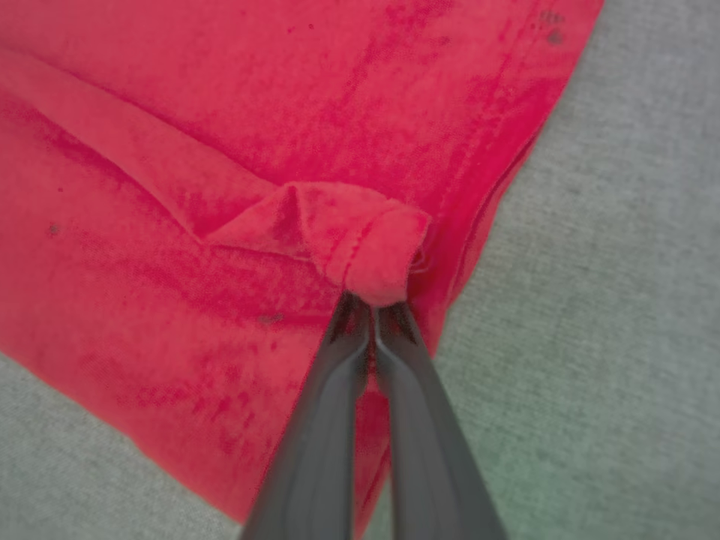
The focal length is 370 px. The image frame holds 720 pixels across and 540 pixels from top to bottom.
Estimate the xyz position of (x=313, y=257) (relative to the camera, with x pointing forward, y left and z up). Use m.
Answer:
(0.094, 0.012, 0.003)

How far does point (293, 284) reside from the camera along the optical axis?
107 millimetres

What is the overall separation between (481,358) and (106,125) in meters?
0.134

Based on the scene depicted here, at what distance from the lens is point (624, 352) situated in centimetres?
9.6

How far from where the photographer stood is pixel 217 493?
4.12 inches

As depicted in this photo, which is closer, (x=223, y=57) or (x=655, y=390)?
(x=655, y=390)

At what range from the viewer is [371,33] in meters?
0.112

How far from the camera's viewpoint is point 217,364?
0.350 feet

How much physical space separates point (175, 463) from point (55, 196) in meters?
0.093

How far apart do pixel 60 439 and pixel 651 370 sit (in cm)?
17.5

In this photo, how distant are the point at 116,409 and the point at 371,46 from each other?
0.440 ft

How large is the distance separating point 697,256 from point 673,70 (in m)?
0.056

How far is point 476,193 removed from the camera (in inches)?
3.99

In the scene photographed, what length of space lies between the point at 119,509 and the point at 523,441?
4.77 inches

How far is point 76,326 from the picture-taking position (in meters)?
0.113

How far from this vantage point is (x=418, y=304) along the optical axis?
10.1cm

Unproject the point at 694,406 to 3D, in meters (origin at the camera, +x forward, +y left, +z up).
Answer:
(0.093, -0.088, -0.036)

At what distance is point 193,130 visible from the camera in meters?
0.116

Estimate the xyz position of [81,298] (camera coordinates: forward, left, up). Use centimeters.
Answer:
(11.4, 8.7, -0.9)
